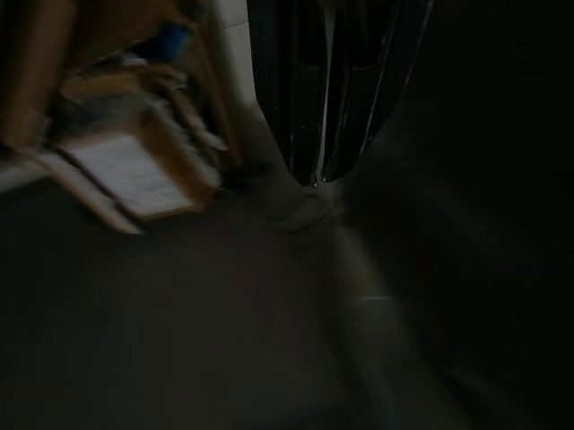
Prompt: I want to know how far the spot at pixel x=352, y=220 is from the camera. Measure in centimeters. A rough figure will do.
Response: 80 centimeters

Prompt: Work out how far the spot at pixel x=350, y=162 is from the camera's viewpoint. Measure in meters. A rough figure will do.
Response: 0.10 meters

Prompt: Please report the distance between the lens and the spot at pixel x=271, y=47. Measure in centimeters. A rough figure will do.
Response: 7 centimeters

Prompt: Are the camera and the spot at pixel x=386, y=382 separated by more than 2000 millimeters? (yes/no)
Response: No

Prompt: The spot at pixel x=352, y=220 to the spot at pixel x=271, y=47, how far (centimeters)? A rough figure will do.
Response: 75 centimeters

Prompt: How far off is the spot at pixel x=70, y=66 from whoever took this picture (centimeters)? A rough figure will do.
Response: 52 centimeters

